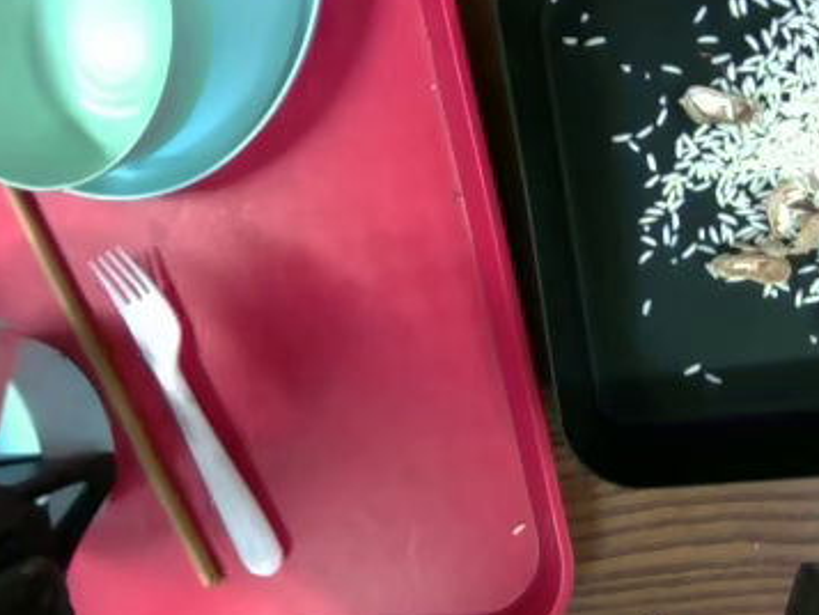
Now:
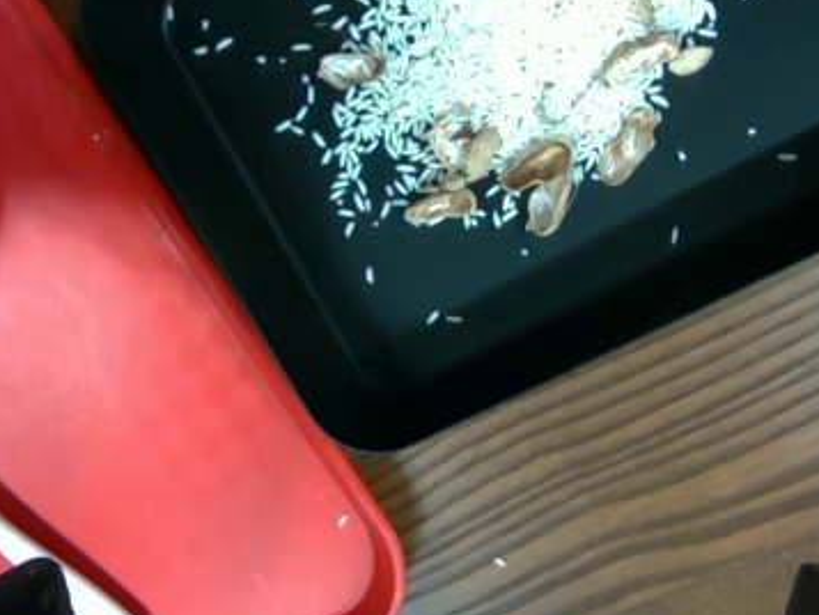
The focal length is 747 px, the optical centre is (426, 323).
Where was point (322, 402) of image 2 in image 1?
[566, 414]
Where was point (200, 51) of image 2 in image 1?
[569, 41]
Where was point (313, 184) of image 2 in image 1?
[627, 202]
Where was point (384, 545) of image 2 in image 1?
[555, 566]
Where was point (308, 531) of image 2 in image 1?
[479, 525]
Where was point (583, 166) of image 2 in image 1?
out of view
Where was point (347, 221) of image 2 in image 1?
[646, 248]
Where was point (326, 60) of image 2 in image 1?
[693, 90]
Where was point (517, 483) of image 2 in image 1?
[706, 557]
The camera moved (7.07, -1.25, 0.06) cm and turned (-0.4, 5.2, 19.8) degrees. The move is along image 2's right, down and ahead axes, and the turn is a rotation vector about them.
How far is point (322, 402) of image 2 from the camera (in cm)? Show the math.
In image 1: (566, 414)
Lens distortion: small
Corrected for the turn = (566, 414) rotated by (0.4, -5.2, -19.8) degrees = (519, 367)
Disparity in x = 519 - 322 = 197 px
Pixels from centre = 519 - 426 = 93 px
Depth = (focal length · move right - pixels from centre · move ahead) / disparity = (747 · 7.07 - 93 · 0.06) / 197 = (5281.29 - 5.58) / 197 = 5275.71 / 197 = 26.8 cm
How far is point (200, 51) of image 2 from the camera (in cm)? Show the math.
In image 1: (569, 41)
Lens distortion: small
Corrected for the turn = (569, 41) rotated by (0.4, -5.2, -19.8) degrees = (398, 17)
Disparity in x = 398 - 200 = 198 px
Pixels from centre = 398 - 426 = -28 px
Depth = (focal length · move right - pixels from centre · move ahead) / disparity = (747 · 7.07 - (-28) · 0.06) / 198 = (5281.29 - (-1.68)) / 198 = 5282.97 / 198 = 26.7 cm
